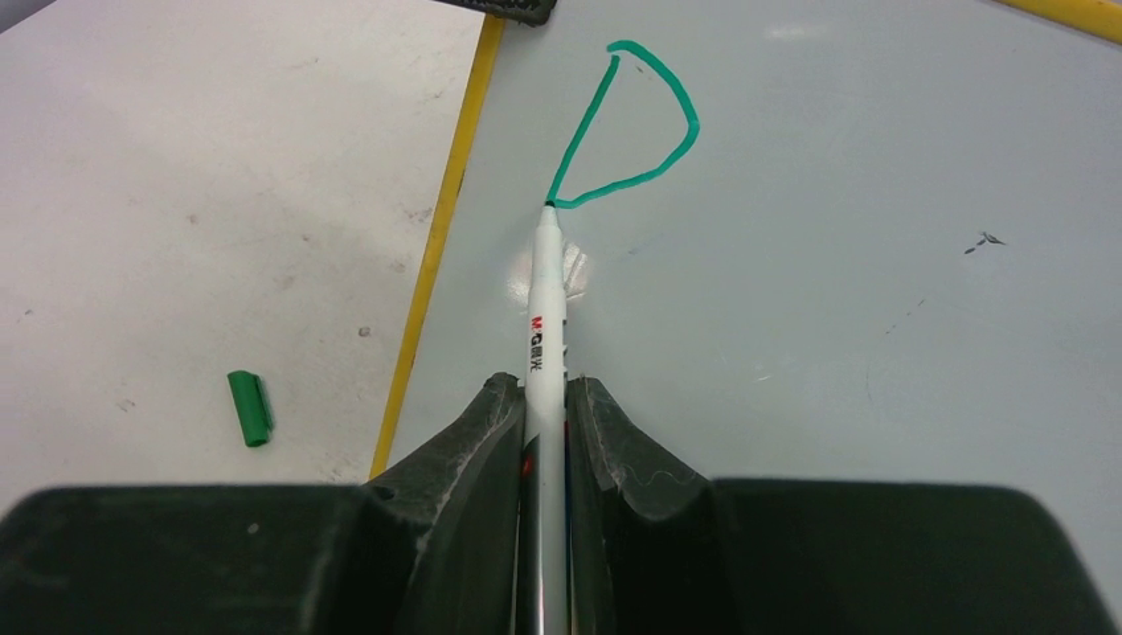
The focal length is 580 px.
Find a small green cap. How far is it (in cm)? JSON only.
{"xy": [254, 417], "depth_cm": 29.8}
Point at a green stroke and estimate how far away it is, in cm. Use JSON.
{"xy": [625, 45], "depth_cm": 14.9}
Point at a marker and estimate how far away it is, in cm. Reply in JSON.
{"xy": [543, 523], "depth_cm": 10.9}
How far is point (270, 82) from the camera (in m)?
0.41
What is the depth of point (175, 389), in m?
0.31
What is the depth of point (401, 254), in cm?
35.7
